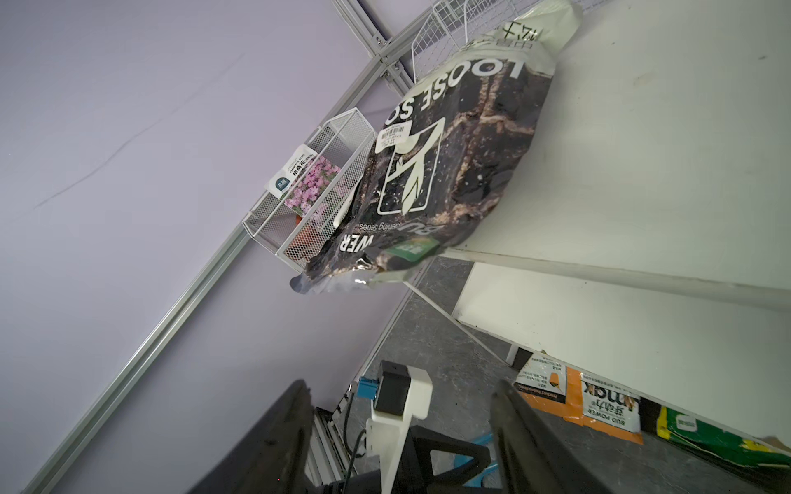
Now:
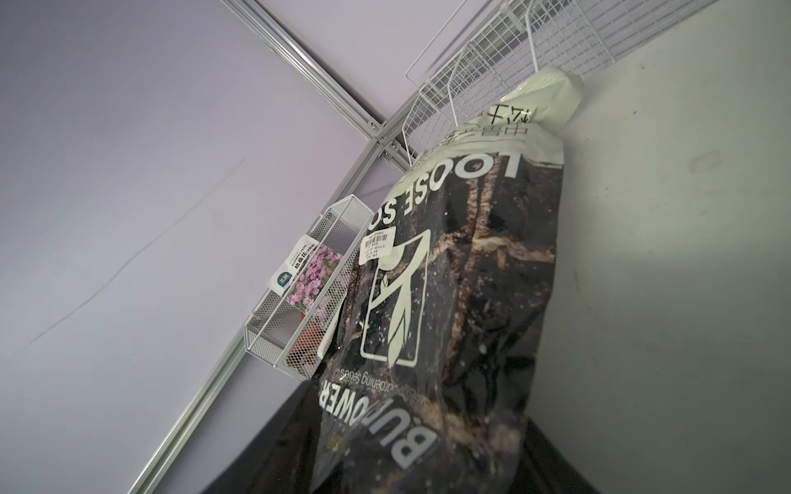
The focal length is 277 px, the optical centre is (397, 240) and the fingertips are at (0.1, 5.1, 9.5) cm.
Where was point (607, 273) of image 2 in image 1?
[564, 150]
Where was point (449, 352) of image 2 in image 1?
[458, 177]
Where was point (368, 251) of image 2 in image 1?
[385, 141]
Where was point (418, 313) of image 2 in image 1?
[430, 176]
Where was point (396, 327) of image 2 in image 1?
[409, 190]
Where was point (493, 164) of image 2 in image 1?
[502, 67]
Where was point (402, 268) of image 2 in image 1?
[416, 150]
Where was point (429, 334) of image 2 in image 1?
[439, 184]
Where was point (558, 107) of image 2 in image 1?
[558, 32]
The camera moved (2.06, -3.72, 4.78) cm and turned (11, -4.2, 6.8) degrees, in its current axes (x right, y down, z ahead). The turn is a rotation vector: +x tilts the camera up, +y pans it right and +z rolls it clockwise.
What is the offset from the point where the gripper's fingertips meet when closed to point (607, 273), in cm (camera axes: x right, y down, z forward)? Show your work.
Match in image 1: (564, 150)
Lens distortion: small, but non-square pixels can throw off triangulation
Depth ≈ 9.7 cm
Right of the camera = (x - centre x) · depth / focal length = (607 - 397) · 9.7 / 277 = 7.4 cm
Down from the camera = (y - centre y) · depth / focal length = (273 - 240) · 9.7 / 277 = 1.2 cm
From the fingertips = (right, down, depth) - fingertips = (7.4, 1.2, 9.7) - (0.1, 5.1, 9.5) = (7.3, -3.9, 0.2) cm
If I closed now, would that point be between the fingertips? no
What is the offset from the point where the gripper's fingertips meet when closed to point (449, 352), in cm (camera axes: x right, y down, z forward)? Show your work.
Match in image 1: (458, 177)
Lens distortion: small, but non-square pixels can throw off triangulation
Depth ≈ 8.1 cm
Right of the camera ≈ 1.5 cm
Down from the camera ≈ 3.1 cm
From the fingertips = (right, down, depth) - fingertips = (1.5, 3.1, 8.1) - (0.1, 5.1, 9.5) = (1.4, -2.0, -1.4) cm
If I closed now, would that point be between the fingertips? no
